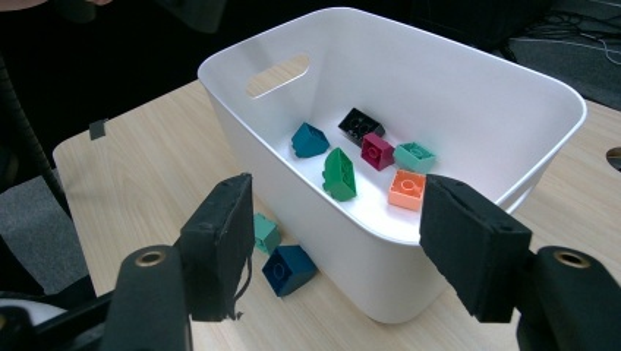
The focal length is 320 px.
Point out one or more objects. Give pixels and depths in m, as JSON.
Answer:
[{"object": "black brick", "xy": [359, 125], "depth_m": 0.383}]

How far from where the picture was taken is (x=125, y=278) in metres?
0.060

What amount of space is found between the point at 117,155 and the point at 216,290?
44.8cm

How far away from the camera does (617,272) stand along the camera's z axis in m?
0.270

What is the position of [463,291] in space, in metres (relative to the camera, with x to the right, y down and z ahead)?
(0.038, 0.029, 0.078)

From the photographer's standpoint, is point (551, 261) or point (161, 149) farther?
point (161, 149)

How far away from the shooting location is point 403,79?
324mm

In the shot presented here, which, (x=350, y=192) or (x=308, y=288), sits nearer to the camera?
(x=308, y=288)

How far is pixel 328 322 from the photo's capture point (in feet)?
0.874

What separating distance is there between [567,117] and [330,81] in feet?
0.796

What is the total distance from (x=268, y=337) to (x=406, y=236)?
15.4 cm

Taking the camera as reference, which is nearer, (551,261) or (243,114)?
(551,261)

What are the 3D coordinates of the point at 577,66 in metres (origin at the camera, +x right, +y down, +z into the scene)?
(1.295, -0.526, 1.527)

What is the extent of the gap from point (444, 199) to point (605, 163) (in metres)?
0.393

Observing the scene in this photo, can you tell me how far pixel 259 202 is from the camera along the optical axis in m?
0.359

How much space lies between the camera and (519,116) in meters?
0.244

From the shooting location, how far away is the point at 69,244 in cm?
110.3

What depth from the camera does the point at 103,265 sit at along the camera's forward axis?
0.326 metres
